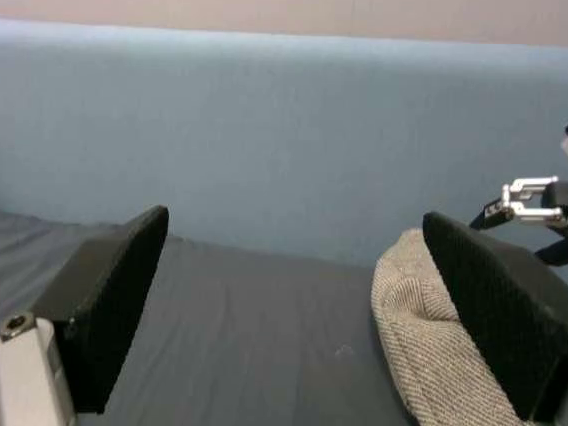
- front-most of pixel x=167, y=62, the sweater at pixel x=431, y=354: the sweater at pixel x=431, y=354
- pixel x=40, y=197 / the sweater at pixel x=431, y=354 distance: 89.6 cm
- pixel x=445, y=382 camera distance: 40.1 cm
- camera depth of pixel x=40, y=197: 78.6 cm
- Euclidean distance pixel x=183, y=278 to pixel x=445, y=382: 45.3 cm
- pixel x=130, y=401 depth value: 41.8 cm
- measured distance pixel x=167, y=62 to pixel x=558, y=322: 76.1 cm
